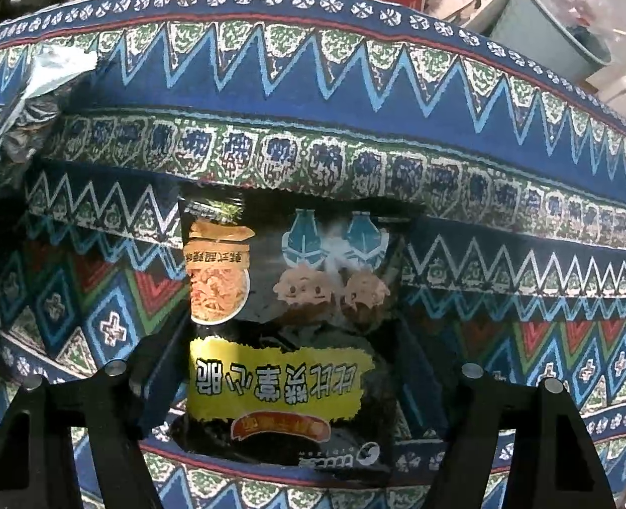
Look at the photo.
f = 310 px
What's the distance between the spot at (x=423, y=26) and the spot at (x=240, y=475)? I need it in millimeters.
~222 millimeters

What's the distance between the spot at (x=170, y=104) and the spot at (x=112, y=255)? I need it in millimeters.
~73 millimeters

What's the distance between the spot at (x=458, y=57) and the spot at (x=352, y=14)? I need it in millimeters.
~53 millimeters

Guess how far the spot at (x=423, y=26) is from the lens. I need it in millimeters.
~109 millimeters

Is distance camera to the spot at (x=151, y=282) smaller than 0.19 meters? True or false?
true

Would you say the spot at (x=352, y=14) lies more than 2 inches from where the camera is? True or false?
true

